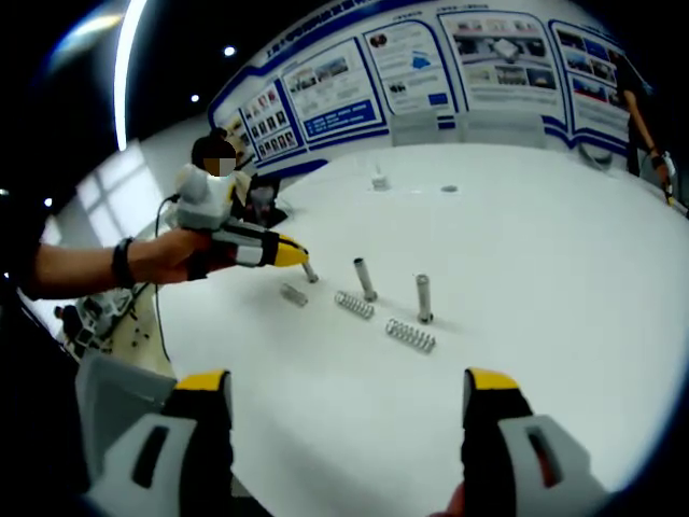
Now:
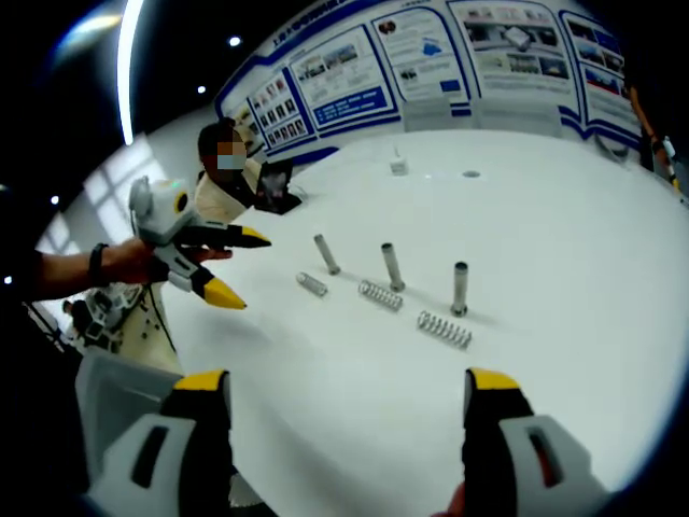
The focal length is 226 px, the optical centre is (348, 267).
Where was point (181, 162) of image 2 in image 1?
[173, 171]
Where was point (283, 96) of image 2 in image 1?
[274, 107]
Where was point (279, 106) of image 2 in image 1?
[270, 117]
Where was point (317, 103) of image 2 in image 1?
[307, 116]
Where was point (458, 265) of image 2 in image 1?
[420, 277]
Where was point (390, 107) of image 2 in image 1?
[378, 120]
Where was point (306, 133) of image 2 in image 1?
[296, 145]
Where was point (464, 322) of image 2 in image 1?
[429, 328]
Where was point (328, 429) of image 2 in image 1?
[305, 423]
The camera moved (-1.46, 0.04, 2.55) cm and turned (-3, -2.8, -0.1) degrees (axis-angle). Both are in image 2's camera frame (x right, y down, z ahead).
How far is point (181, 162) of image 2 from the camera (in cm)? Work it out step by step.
Same point in image 1: (173, 171)
Lens distortion: too large to triangulate
Estimated depth ≈ 304.8 cm
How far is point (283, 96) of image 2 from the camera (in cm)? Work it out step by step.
Same point in image 1: (274, 107)
Lens distortion: too large to triangulate
Estimated depth ≈ 234.8 cm
